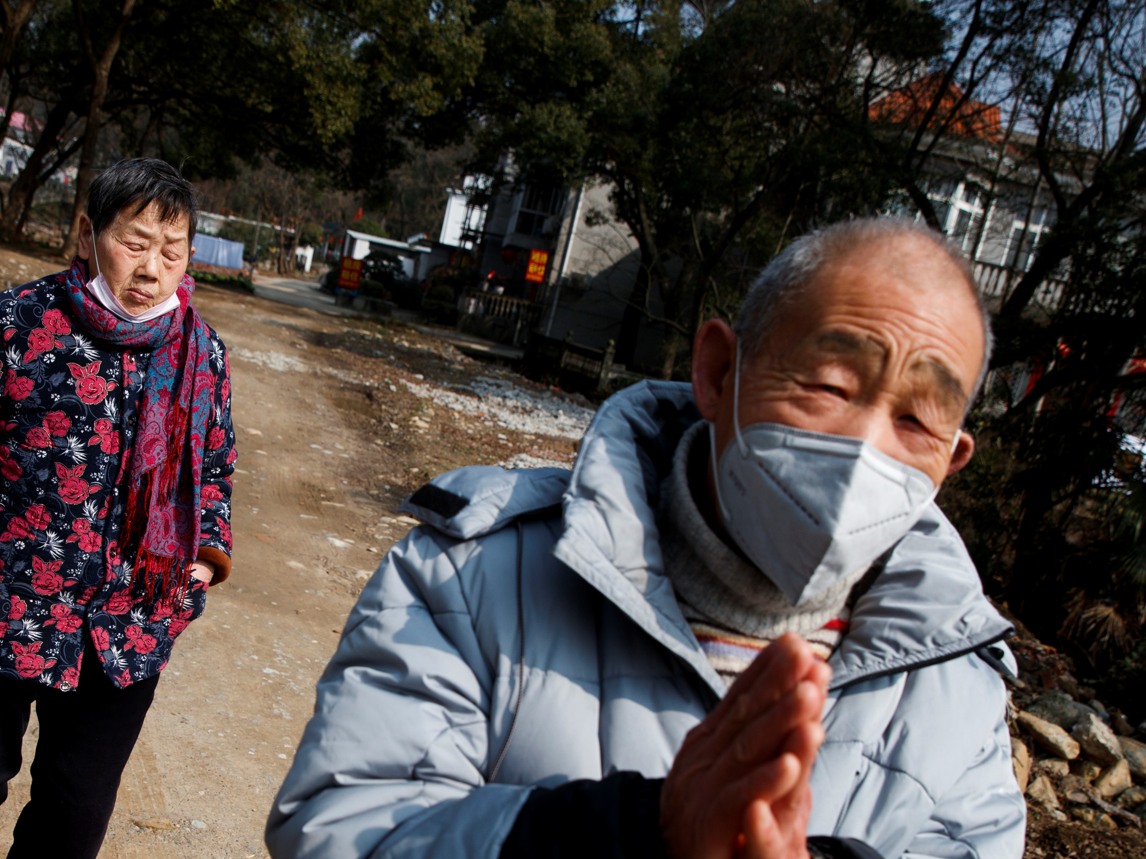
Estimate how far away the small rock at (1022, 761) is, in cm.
515.6
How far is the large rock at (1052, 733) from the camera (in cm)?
570.3
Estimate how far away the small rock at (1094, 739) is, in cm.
580.5
